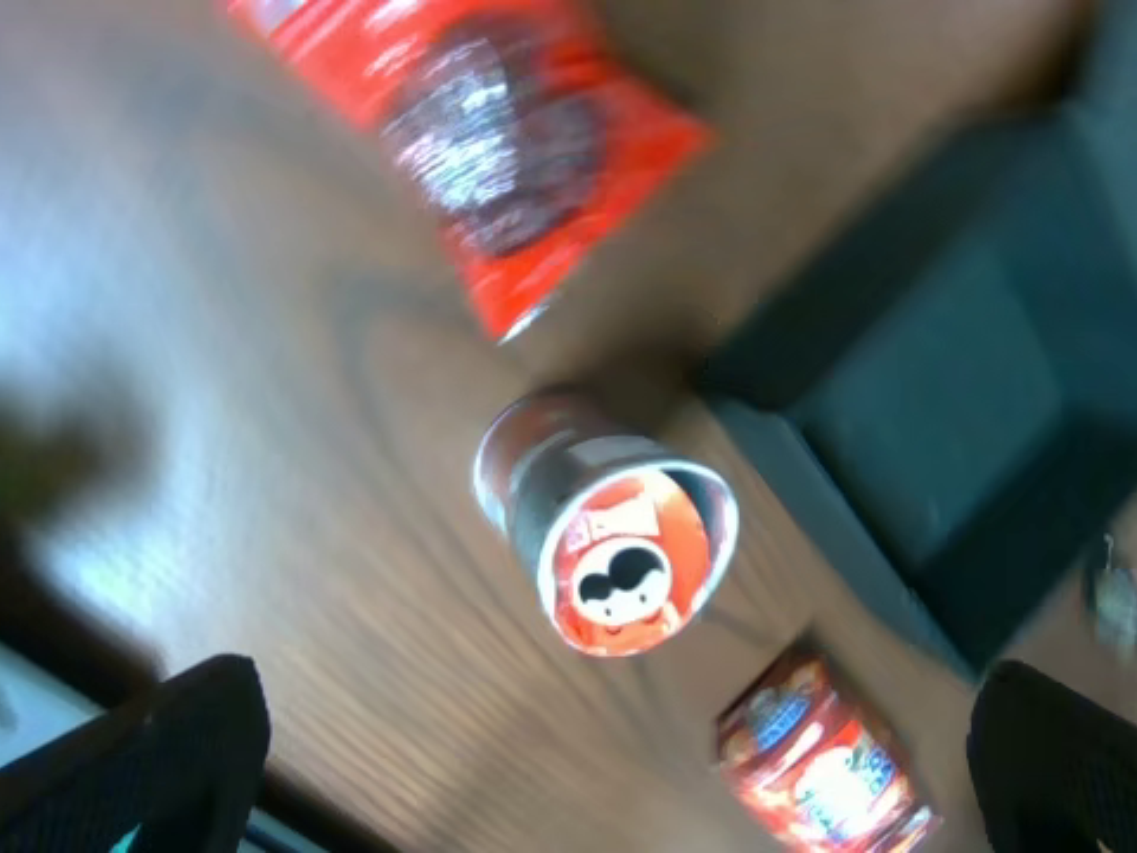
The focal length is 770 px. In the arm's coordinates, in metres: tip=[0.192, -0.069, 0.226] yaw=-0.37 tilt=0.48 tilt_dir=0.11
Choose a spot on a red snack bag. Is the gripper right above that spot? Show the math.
Red snack bag: at (536, 143)
Going straight down, the gripper lands at: (358, 380)
Gap right in the image ≈ 0.063 m
Gap up in the image ≈ 0.088 m
Image right, in the arm's axes = (cos(yaw), sin(yaw)) = (cos(-0.37), sin(-0.37)) = (0.932, -0.362)
Image up, in the arm's axes = (-sin(yaw), cos(yaw)) = (0.362, 0.932)
Move = gap right · image right + gap up · image up = 0.063 · (0.932, -0.362) + 0.088 · (0.362, 0.932) = (0.091, 0.059) m
Target = tip + move = (0.192, -0.069) + (0.091, 0.059) = (0.283, -0.010) m
Distance to move = √(0.091² + 0.059²) = 0.108 m
Lined up (within 0.02 m)? 0.108 ≥ 0.02, so no
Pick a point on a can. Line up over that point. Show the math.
Can: at (614, 512)
Going straight down, the gripper lands at: (358, 380)
Gap right in the image ≈ 0.072 m
Gap up in the image ≈ -0.037 m
Image right, in the arm's axes = (cos(yaw), sin(yaw)) = (cos(-0.37), sin(-0.37)) = (0.932, -0.362)
Image up, in the arm's axes = (-sin(yaw), cos(yaw)) = (0.362, 0.932)
Move = gap right · image right + gap up · image up = 0.072 · (0.932, -0.362) + (-0.037) · (0.362, 0.932) = (0.054, -0.061) m
Target = tip + move = (0.192, -0.069) + (0.054, -0.061) = (0.246, -0.130) m
Distance to move = √(0.054² + (-0.061)²) = 0.081 m
Lined up before the move (within 0.02 m)? 0.081 ≥ 0.02, so no
